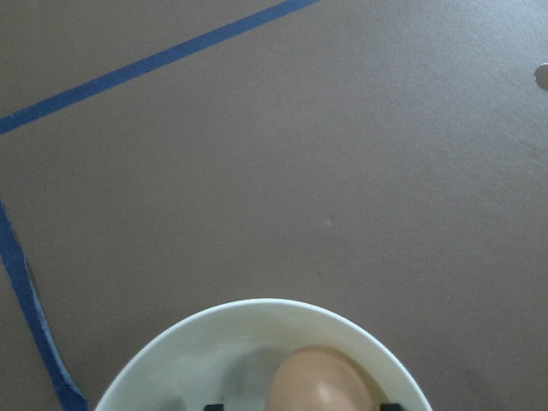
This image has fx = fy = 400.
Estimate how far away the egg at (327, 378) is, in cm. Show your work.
Physical size: about 3.8 cm
Endpoints: (274, 378), (367, 378)
Apparent size = 367 - 274 = 93 px
Distance = focal length * physical size / apparent size = 400 * 3.8 / 93 = 16.3 cm
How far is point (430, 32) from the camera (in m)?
0.264
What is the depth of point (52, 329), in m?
0.179
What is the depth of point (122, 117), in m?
0.221
